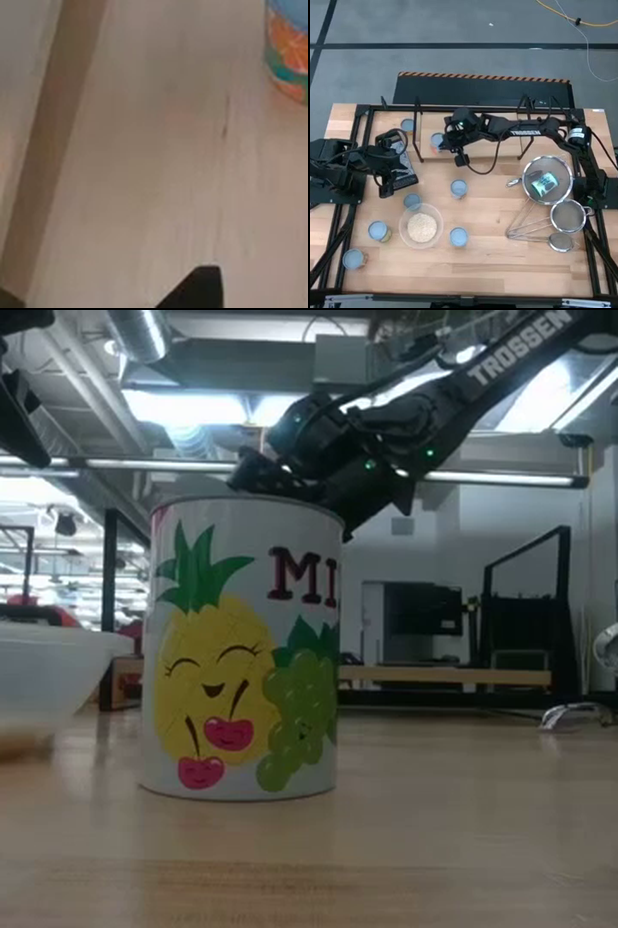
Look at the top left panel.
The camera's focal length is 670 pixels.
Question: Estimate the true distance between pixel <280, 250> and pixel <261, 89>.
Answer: 8.3 cm.

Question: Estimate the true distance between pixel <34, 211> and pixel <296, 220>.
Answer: 12.2 cm.

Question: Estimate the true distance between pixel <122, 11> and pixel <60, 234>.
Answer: 12.6 cm.

